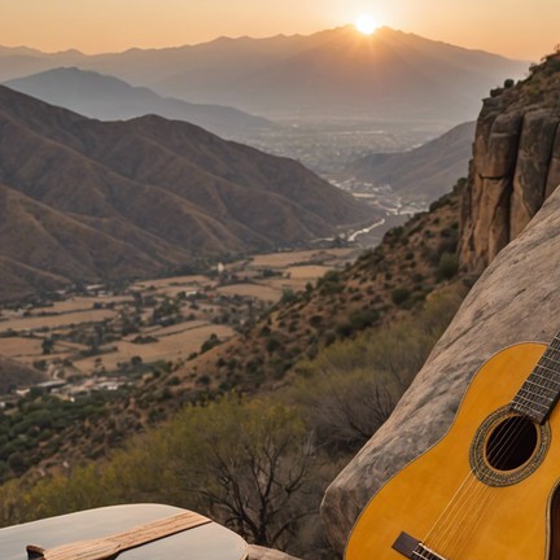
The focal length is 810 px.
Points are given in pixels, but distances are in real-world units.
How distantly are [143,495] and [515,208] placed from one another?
51.1 feet

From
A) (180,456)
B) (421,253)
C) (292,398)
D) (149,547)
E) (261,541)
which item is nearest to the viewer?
(149,547)

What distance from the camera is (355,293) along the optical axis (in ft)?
110

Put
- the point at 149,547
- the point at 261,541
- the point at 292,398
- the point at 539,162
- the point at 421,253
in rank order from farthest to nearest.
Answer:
the point at 421,253
the point at 539,162
the point at 292,398
the point at 261,541
the point at 149,547

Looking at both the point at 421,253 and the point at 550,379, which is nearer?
the point at 550,379

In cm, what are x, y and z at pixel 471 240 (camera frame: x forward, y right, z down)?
(2837, 675, -139)

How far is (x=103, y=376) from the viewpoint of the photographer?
230 feet

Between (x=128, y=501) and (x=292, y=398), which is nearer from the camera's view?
(x=128, y=501)

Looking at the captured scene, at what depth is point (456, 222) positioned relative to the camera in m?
33.8

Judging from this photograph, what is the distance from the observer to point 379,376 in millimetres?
15907

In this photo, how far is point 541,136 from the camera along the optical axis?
23120mm

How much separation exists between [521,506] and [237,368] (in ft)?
93.0

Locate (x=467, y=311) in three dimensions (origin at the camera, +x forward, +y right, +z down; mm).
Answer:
(6166, 1442, 245)

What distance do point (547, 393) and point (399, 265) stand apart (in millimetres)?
30252

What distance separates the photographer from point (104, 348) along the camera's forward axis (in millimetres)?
80907

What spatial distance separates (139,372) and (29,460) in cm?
3299

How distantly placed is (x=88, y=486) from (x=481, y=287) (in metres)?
10.6

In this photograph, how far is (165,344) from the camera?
80.1 meters

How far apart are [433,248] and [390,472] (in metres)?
28.9

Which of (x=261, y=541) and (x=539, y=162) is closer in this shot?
(x=261, y=541)

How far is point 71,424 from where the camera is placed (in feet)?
136

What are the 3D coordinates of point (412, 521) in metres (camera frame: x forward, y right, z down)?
(3.89, 0.65, 1.18)

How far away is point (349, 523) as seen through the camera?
17.0ft
